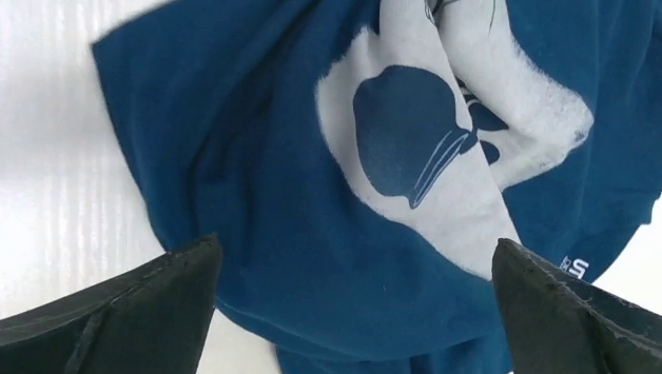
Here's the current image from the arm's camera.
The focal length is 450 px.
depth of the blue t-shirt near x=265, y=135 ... 0.20 metres
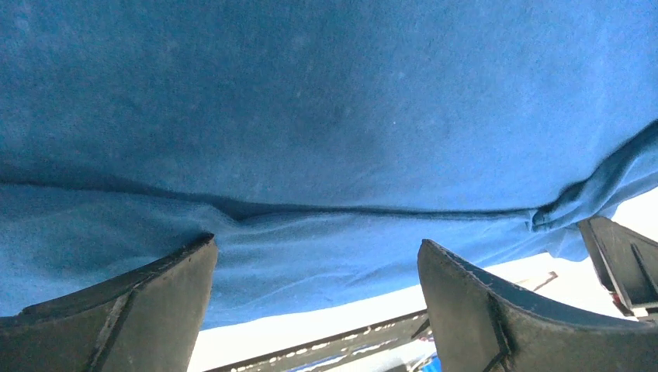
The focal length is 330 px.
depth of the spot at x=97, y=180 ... 0.10 metres
